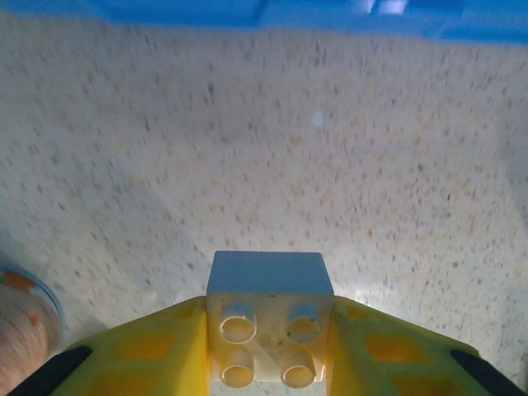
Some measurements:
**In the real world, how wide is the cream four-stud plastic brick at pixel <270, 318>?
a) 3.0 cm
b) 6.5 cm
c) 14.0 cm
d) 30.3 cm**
a

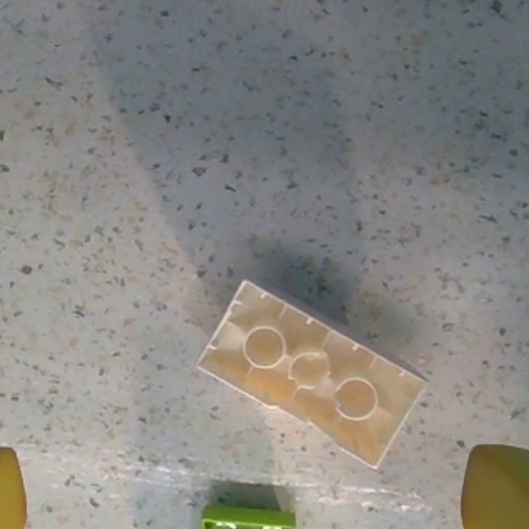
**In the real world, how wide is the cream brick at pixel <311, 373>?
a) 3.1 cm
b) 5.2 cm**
a

